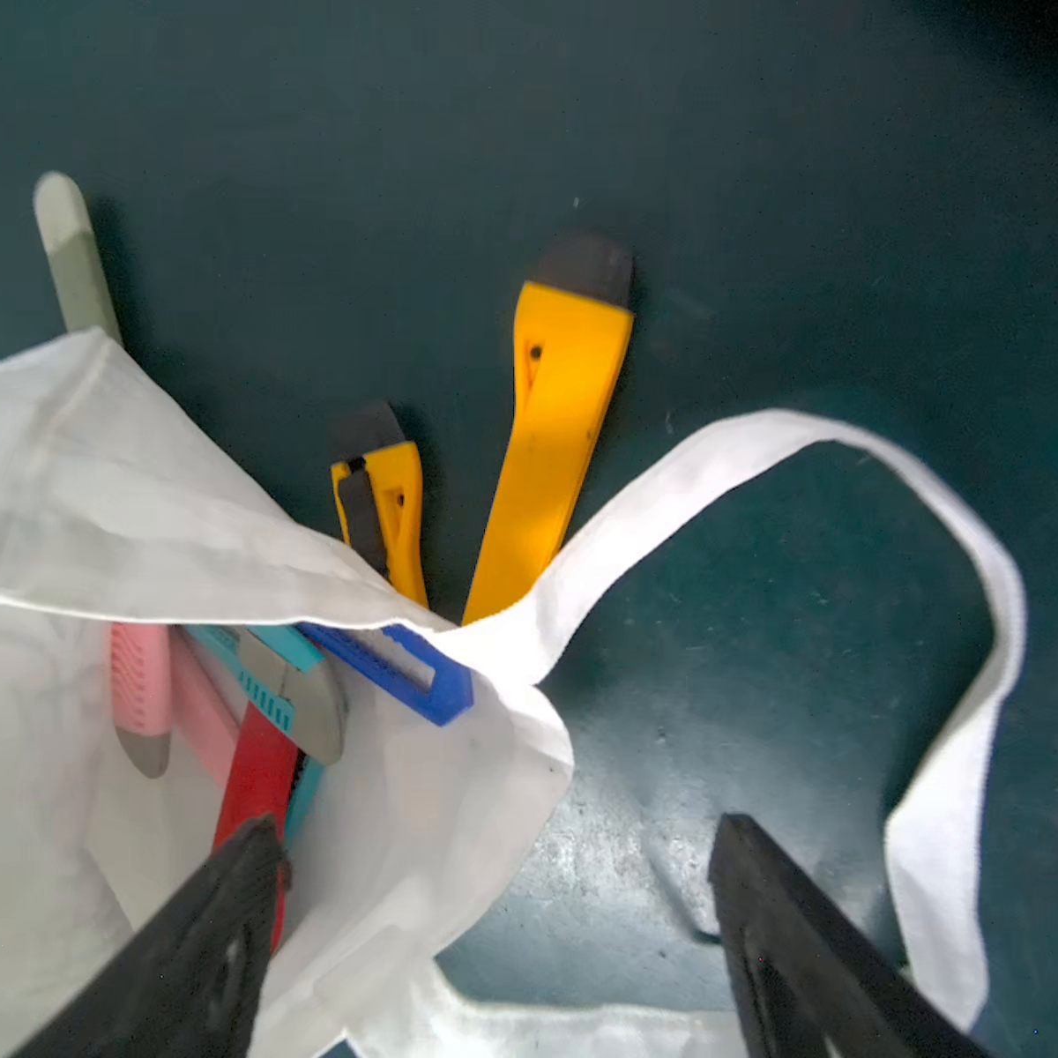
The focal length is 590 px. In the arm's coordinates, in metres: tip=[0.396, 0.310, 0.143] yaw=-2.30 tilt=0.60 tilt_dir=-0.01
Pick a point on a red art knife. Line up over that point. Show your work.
Red art knife: at (257, 780)
Going straight down, the gripper lands at: (629, 667)
Gap right in the picture ≈ -0.141 m
Gap up in the picture ≈ -0.051 m
Picture right, in the arm's axes = (cos(yaw), sin(yaw)) = (cos(-2.30), sin(-2.30)) = (-0.666, -0.746)
Picture up, in the arm's axes = (-sin(yaw), cos(yaw)) = (0.746, -0.666)
Move = gap right × picture right + gap up × picture up = -0.141 × (-0.666, -0.746) + (-0.051) × (0.746, -0.666) = (0.056, 0.139) m
New position = tip + move = (0.396, 0.310) + (0.056, 0.139) = (0.452, 0.449) m
Length of the move = √(0.056² + 0.139²) = 0.150 m
Lined up before moving (within 0.02 m)? 0.150 ≥ 0.02, so no
